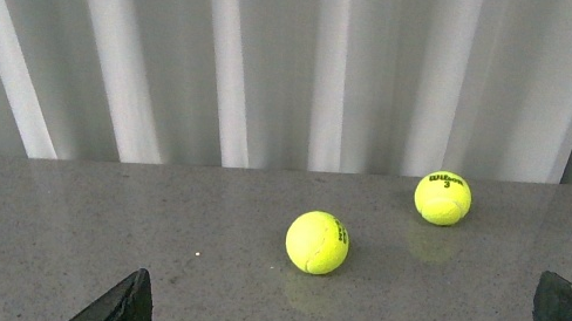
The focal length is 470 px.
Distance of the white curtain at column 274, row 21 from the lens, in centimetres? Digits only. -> 60.9
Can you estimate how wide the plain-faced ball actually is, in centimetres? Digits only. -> 6.7
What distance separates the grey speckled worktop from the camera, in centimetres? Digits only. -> 56.7
